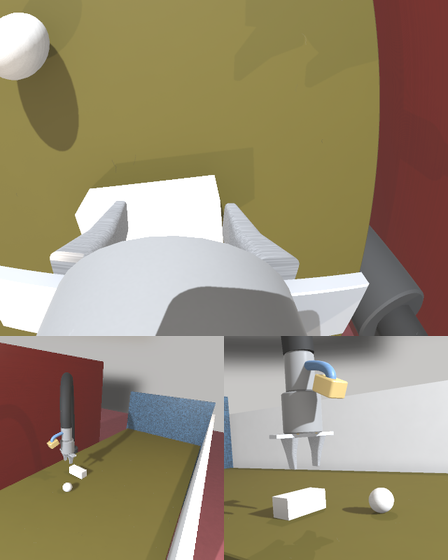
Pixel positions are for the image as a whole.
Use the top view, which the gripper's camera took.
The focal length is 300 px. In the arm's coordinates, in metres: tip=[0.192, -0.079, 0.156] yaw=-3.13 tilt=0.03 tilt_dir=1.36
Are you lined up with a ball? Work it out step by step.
Ball: at (16, 46)
Spot straight below the gripper: (177, 148)
Error right in the image ≈ -0.084 m
Error up in the image ≈ 0.069 m
Image right, in the arm's axes = (cos(yaw), sin(yaw)) = (cos(-3.13), sin(-3.13)) = (-1.000, -0.012)
Image up, in the arm's axes = (-sin(yaw), cos(yaw)) = (0.012, -1.000)
Move = error right × image right + error up × image up = -0.084 × (-1.000, -0.012) + 0.069 × (0.012, -1.000) = (0.085, -0.068) m
Goal = tip + move = (0.192, -0.079) + (0.085, -0.068) = (0.277, -0.147) m
Length of the move = √(0.085² + (-0.068)²) = 0.109 m
Lined up (within 0.02 m)? 0.109 ≥ 0.02, so no
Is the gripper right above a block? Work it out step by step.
Block: at (160, 208)
Spot straight below the gripper: (177, 148)
Error right in the image ≈ -0.009 m
Error up in the image ≈ -0.024 m
Image right, in the arm's axes = (cos(yaw), sin(yaw)) = (cos(-3.13), sin(-3.13)) = (-1.000, -0.012)
Image up, in the arm's axes = (-sin(yaw), cos(yaw)) = (0.012, -1.000)
Move = error right × image right + error up × image up = -0.009 × (-1.000, -0.012) + (-0.024) × (0.012, -1.000) = (0.009, 0.024) m
Goal = tip + move = (0.192, -0.079) + (0.009, 0.024) = (0.201, -0.055) m
Length of the move = √(0.009² + 0.024²) = 0.026 m
Lined up (within 0.02 m)? 0.026 ≥ 0.02, so no
